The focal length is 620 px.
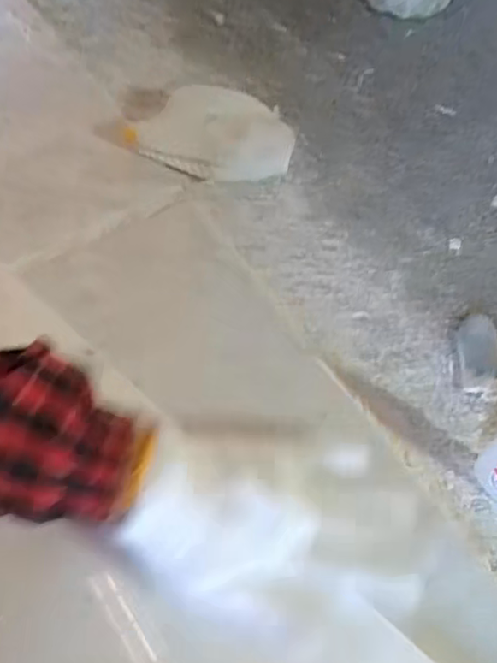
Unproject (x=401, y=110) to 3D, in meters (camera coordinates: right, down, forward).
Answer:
(0.121, -0.172, 0.581)

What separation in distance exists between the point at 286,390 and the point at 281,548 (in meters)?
0.124

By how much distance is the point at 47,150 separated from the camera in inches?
20.12

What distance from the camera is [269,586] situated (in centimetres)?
30.2

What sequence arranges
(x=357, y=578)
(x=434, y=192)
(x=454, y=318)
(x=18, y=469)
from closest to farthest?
(x=18, y=469)
(x=357, y=578)
(x=454, y=318)
(x=434, y=192)

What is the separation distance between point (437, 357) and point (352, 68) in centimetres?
28.8

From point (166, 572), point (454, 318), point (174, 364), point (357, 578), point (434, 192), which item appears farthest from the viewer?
point (434, 192)

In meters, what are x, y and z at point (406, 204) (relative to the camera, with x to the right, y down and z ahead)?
(0.117, -0.090, 0.526)

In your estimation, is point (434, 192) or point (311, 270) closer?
point (311, 270)

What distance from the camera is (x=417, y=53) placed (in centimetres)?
62.3

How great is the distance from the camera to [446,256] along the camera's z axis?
504 mm

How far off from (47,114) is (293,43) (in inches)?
8.92

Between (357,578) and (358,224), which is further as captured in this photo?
(358,224)

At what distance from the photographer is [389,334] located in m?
0.458

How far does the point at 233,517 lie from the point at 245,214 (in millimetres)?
273

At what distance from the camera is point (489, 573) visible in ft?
1.187

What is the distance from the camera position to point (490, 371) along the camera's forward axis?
0.443 metres

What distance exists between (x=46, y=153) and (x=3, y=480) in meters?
0.325

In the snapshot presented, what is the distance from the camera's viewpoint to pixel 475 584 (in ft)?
1.156

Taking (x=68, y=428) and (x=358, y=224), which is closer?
(x=68, y=428)

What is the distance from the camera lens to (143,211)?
490 mm

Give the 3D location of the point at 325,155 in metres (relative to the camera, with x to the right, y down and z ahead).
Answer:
(0.057, -0.133, 0.548)

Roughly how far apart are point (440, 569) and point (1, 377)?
26.3cm
